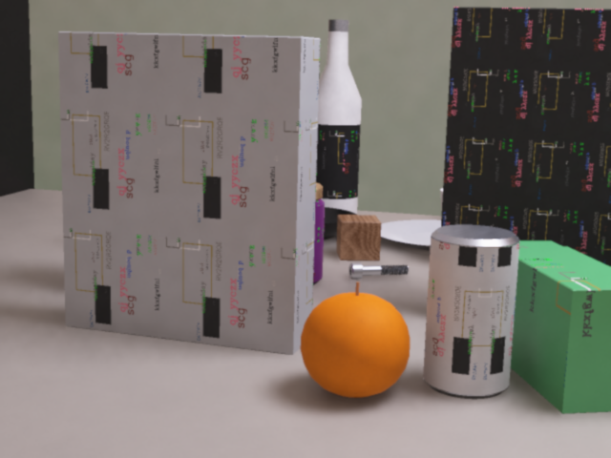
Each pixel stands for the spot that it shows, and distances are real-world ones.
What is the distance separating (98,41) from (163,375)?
0.940ft

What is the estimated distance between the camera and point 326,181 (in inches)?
52.24

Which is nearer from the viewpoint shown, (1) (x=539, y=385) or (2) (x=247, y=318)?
(1) (x=539, y=385)

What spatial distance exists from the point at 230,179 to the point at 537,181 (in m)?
0.286

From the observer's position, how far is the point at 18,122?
1.553m

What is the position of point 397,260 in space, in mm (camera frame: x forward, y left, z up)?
(1119, -115, -40)

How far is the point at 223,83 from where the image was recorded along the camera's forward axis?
2.402ft

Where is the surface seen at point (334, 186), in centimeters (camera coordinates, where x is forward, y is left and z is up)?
(132.6, -4.3, 6.3)

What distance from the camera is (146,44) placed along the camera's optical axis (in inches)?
29.38

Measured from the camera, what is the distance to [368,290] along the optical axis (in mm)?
974

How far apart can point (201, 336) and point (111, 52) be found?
254 mm

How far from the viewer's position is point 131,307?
2.607ft

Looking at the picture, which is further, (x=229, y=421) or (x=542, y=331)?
(x=542, y=331)

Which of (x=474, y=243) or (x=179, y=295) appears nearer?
(x=474, y=243)

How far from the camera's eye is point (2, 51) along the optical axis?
1489 millimetres

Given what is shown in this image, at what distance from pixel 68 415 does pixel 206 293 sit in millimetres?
185

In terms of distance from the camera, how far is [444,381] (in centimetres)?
67.2
